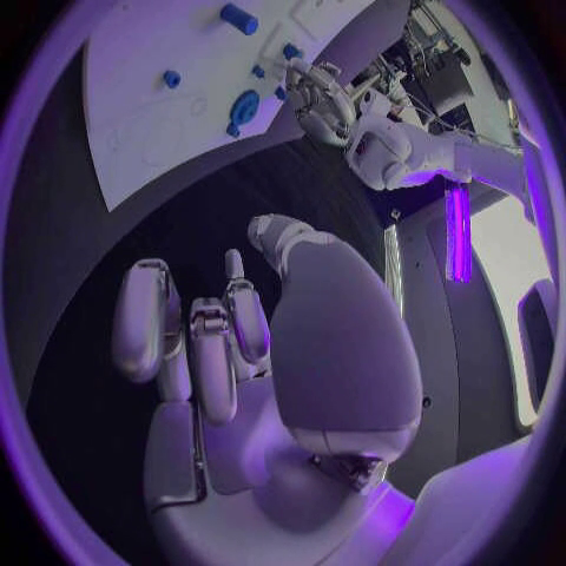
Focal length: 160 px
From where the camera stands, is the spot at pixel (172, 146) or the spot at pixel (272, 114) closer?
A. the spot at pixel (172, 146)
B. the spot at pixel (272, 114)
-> A
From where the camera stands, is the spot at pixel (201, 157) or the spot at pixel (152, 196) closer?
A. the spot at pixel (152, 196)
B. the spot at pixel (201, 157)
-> A
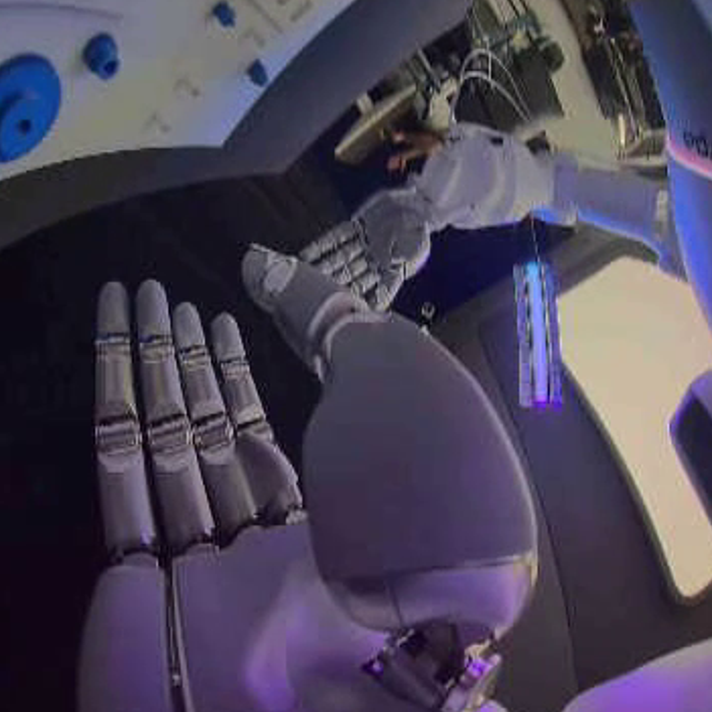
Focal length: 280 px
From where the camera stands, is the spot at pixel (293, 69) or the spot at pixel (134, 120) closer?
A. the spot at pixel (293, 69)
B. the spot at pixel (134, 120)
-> B
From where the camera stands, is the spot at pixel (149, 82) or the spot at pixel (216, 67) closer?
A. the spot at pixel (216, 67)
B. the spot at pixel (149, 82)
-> B
